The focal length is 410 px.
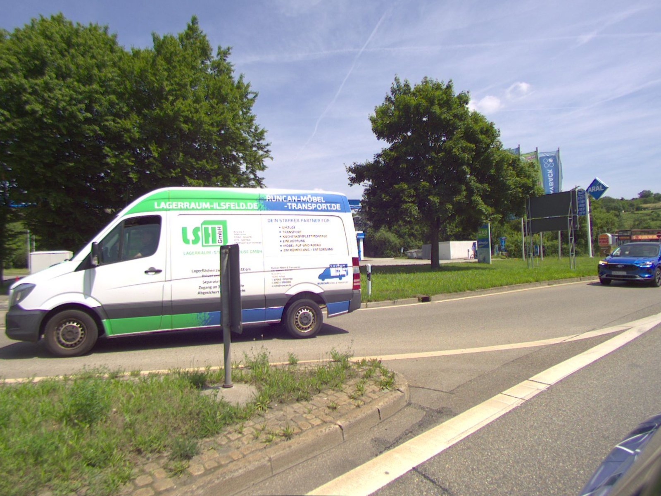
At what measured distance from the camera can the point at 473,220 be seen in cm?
3116

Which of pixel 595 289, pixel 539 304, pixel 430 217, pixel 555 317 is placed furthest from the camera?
pixel 430 217

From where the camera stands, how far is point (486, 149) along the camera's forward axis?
25.6 metres

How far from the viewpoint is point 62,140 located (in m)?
14.7

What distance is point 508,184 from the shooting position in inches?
977

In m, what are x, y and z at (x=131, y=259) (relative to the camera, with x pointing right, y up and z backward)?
(-3.02, -0.17, -6.02)

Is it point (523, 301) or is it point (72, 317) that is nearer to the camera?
point (72, 317)

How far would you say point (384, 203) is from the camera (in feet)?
81.5

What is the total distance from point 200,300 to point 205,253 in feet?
2.36

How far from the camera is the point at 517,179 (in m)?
24.2

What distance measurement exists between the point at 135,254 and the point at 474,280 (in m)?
13.3

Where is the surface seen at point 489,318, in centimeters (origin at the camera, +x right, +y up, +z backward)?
(354, -151, -954)

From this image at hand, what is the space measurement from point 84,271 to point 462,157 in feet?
68.2

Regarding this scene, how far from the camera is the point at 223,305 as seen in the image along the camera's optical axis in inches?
259

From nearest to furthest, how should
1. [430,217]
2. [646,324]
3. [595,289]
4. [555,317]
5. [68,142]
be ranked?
[646,324] → [555,317] → [595,289] → [68,142] → [430,217]

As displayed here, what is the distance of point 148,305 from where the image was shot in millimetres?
6152

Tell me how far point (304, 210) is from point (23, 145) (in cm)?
1323

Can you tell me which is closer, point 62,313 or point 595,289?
point 62,313

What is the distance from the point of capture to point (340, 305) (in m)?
7.53

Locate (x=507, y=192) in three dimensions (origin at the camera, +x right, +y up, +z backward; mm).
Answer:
(10081, 3045, -24246)

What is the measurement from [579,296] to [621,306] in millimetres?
2573

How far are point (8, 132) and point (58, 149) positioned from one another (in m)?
1.67

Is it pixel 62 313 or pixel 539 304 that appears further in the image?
pixel 539 304
